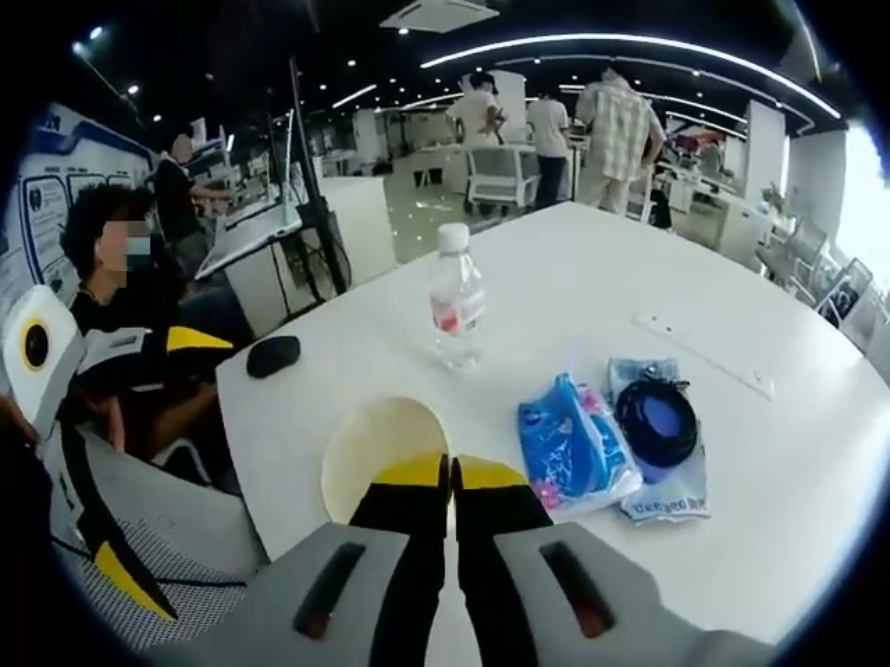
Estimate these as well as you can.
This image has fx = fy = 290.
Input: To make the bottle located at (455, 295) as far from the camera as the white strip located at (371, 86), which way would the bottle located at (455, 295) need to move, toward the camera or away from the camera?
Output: Away from the camera
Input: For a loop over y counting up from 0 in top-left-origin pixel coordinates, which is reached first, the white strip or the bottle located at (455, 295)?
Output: The white strip
